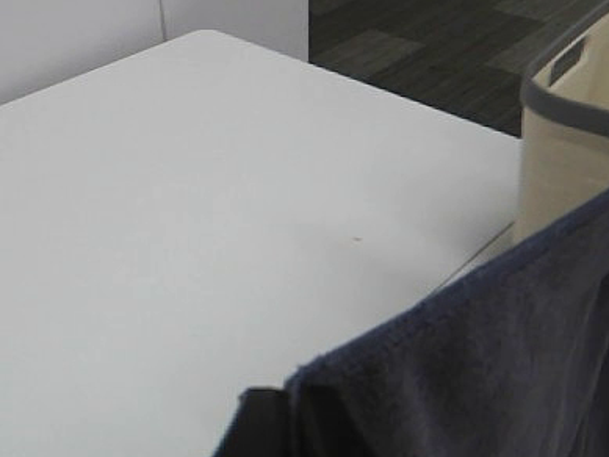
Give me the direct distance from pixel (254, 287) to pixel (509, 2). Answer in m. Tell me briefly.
Estimated: 2.817m.
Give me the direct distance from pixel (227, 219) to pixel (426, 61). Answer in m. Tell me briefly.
Estimated: 2.098m.
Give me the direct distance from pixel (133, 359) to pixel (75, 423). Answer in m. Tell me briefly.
Estimated: 0.073m.
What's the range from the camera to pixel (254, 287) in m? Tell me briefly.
I'd say 0.699m.
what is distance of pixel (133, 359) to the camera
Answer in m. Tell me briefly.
0.624m or so.
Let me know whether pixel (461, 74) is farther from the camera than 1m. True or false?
True
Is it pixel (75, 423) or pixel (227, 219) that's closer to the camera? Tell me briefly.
Looks like pixel (75, 423).
